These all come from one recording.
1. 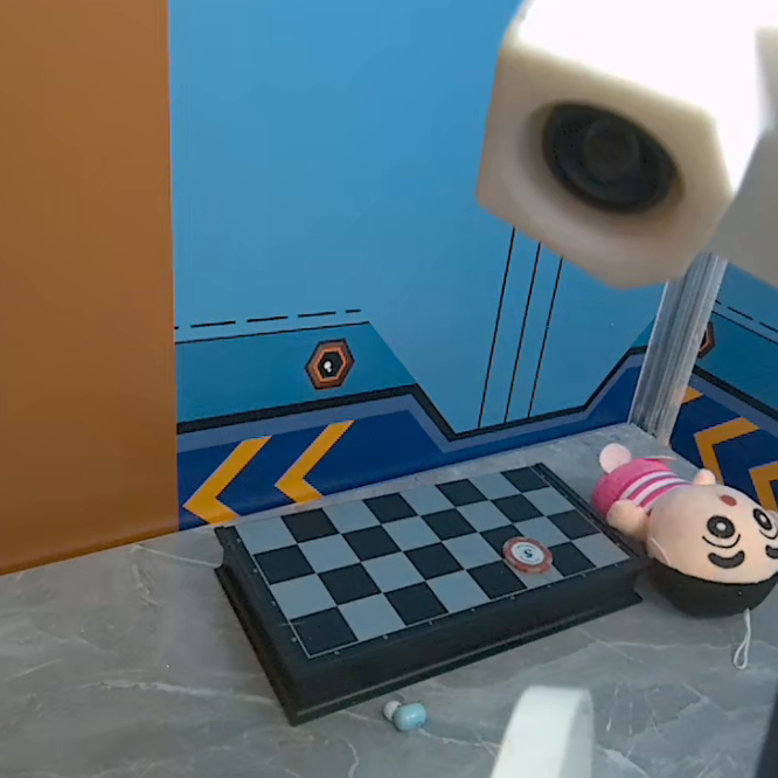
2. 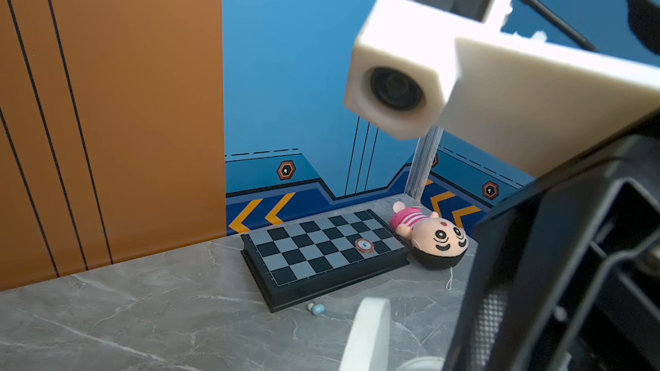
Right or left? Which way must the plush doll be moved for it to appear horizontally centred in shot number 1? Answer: Left
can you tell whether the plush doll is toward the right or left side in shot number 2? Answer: Right
